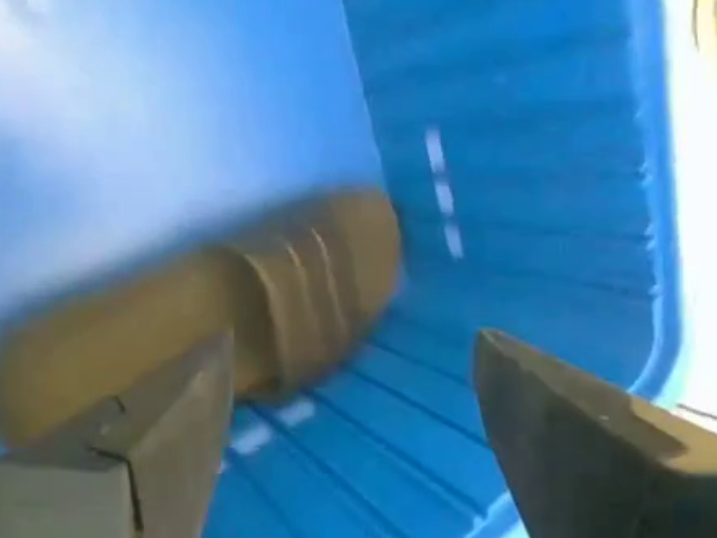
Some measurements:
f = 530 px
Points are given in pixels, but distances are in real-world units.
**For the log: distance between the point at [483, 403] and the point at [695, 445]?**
About 0.042 m, straight-line.

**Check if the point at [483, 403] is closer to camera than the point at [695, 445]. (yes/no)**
no

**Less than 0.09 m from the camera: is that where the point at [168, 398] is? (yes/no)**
yes

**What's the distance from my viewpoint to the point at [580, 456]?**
Roughly 0.074 m.

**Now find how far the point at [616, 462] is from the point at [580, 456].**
They're about 0.007 m apart.

